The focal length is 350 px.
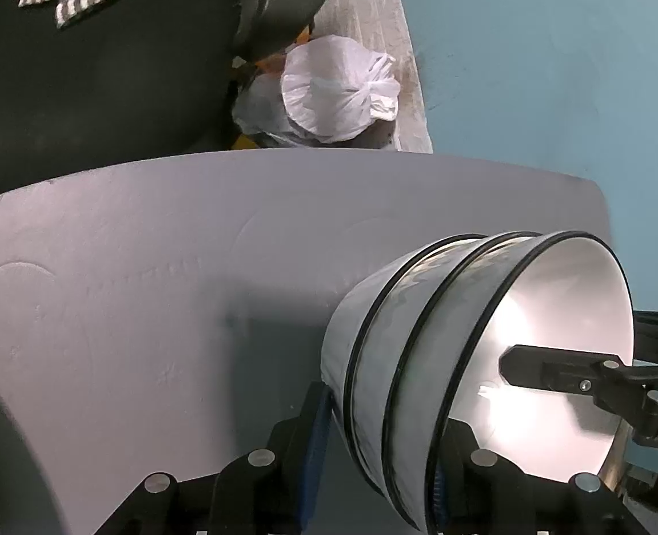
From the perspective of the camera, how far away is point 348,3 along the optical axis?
0.66 meters

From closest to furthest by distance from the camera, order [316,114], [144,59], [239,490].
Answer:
[239,490] → [144,59] → [316,114]

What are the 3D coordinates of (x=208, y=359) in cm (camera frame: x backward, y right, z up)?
(-13.9, -5.2, -3.8)

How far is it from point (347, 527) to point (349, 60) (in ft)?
2.00

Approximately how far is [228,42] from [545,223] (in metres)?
0.40

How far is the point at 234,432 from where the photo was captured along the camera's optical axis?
143 mm

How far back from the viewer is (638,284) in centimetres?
26.2

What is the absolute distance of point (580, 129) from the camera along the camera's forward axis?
29.8 cm

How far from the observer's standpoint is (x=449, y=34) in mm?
440

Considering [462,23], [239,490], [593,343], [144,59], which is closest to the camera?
[239,490]

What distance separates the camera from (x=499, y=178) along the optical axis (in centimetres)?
20.8

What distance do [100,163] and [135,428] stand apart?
12.38 inches

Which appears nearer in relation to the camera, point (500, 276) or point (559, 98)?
point (500, 276)

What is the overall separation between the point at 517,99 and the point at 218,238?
42.0 centimetres

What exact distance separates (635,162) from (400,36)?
1.556 feet

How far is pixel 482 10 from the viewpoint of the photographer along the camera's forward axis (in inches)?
14.51

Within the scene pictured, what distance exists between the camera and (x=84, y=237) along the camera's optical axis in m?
0.12

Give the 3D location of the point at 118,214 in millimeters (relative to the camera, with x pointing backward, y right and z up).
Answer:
(-123, -87, 23)

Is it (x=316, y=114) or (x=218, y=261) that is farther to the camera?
(x=316, y=114)

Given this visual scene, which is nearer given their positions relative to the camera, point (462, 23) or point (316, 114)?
point (462, 23)

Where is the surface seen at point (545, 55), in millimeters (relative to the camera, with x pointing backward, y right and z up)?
(-309, 251, 271)

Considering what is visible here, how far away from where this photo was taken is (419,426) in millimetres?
70

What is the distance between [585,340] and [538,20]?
0.42 metres
